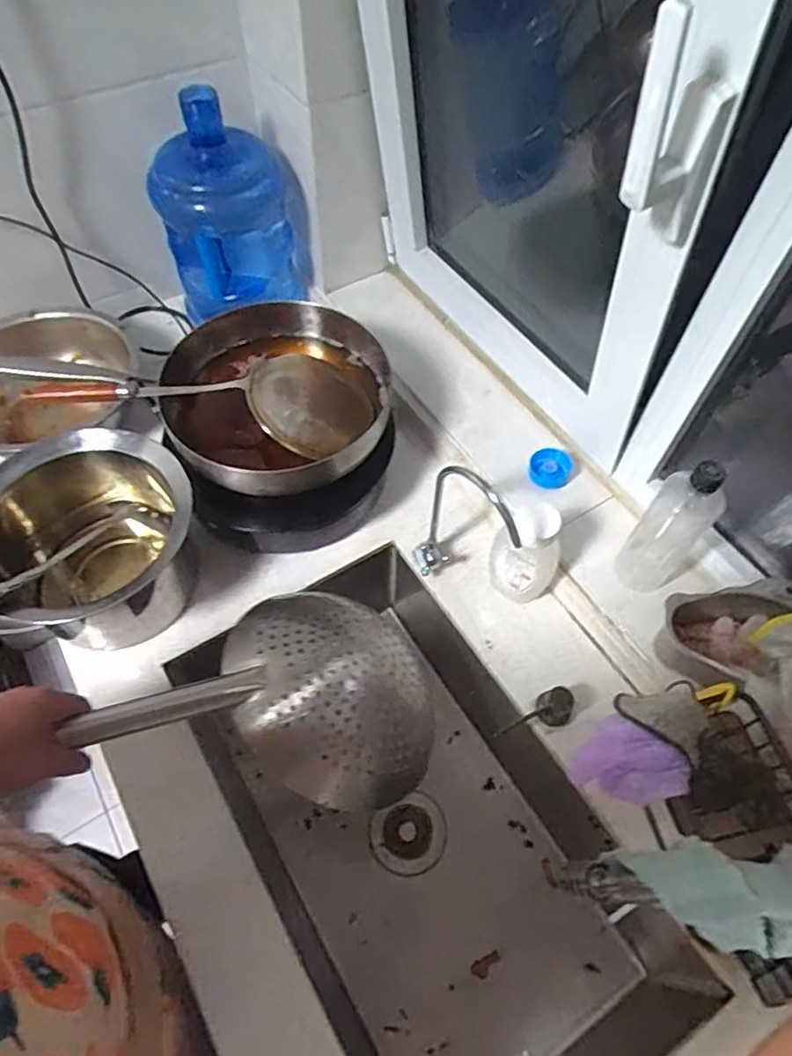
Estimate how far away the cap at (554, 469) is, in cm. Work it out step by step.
Edges: (527, 469), (575, 469)
True size ≈ 6.9 cm
Size in pixels = 575 - 527 = 48 px
Focal length ≈ 620 px
Distance from the camera = focal length * true size / size in pixels = 620 * 6.9 / 48 = 89.1 cm
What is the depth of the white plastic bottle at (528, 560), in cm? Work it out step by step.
Edges: (525, 502), (524, 604)
True size ≈ 12.9 cm
Size in pixels = sqrt((525 - 524)^2 + (604 - 502)^2) = 102 px
Distance from the camera = focal length * true size / size in pixels = 620 * 12.9 / 102 = 78.4 cm
